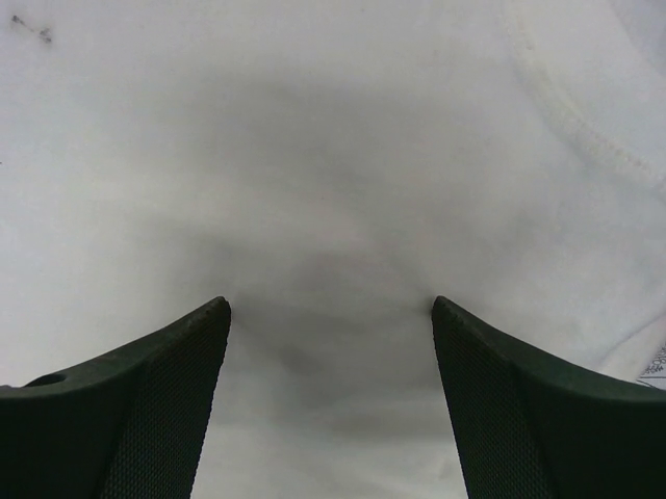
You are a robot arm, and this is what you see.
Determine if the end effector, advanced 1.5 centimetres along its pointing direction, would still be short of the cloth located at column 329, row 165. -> Yes.
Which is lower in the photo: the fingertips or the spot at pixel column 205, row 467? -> The spot at pixel column 205, row 467.
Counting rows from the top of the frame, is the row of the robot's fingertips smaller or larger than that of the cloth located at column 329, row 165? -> Larger.
